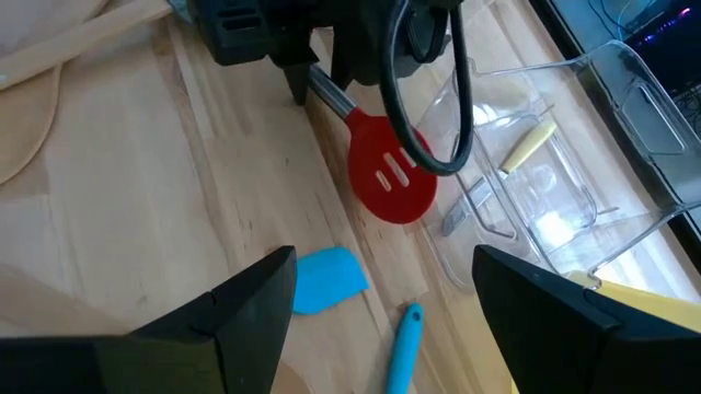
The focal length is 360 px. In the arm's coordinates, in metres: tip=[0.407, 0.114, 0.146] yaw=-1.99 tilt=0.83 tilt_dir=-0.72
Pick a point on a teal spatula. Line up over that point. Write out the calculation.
Teal spatula: pixel (329, 279)
Where the gripper would land: (303, 311)
Gap right in the image: about 0.017 m
Gap up in the image: about 0.023 m
Image right, in the arm's axes = (cos(yaw), sin(yaw)) = (cos(-1.99), sin(-1.99)) = (-0.407, -0.913)
Image up, in the arm's axes = (-sin(yaw), cos(yaw)) = (0.913, -0.407)
Move = gap right * image right + gap up * image up = 0.017 * (-0.407, -0.913) + 0.023 * (0.913, -0.407) = (0.014, -0.025) m
Target = tip + move = (0.407, 0.114) + (0.014, -0.025) = (0.421, 0.089) m
Length of the move = sqrt(0.014^2 + (-0.025)^2) = 0.029 m
Lined up to begin with (within 0.02 m)? 0.029 >= 0.02, so no
